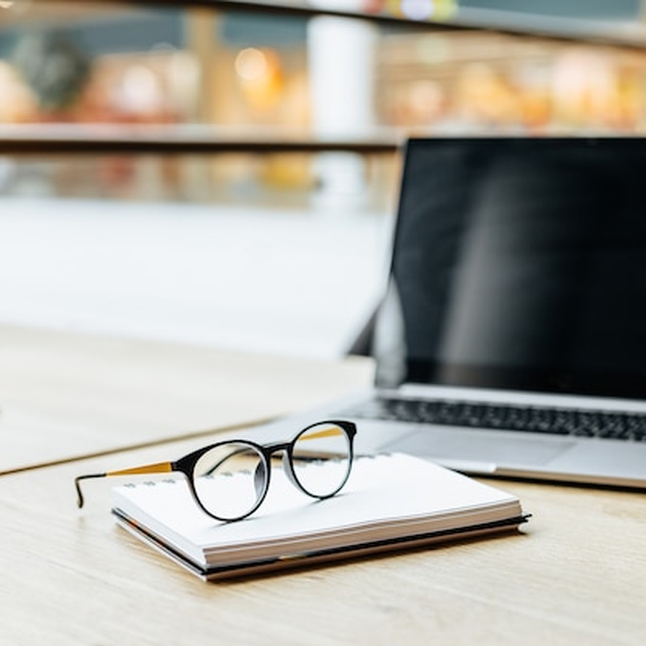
what depth is the laptop keyboard at
[cm]
=> 135.8 centimetres.
what depth is the eyeglasses at
[cm]
=> 123.4 centimetres.
what depth is the stacked notebook at (319,525) at
[cm]
=> 106.6 centimetres.
